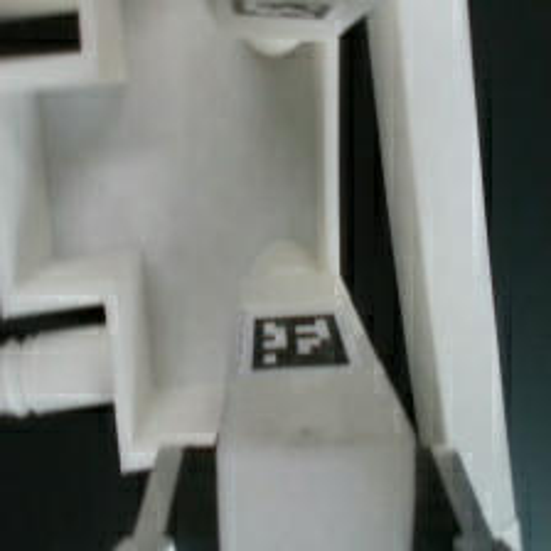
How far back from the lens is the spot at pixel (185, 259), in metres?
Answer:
0.139 m
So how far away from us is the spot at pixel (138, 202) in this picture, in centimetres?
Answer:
13.5 cm
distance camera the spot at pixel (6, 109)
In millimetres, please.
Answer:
108 mm
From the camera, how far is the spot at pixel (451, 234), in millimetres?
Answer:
116 mm
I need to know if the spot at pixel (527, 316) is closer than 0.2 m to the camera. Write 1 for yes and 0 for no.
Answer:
1
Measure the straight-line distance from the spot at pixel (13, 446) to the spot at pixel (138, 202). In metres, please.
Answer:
0.073 m
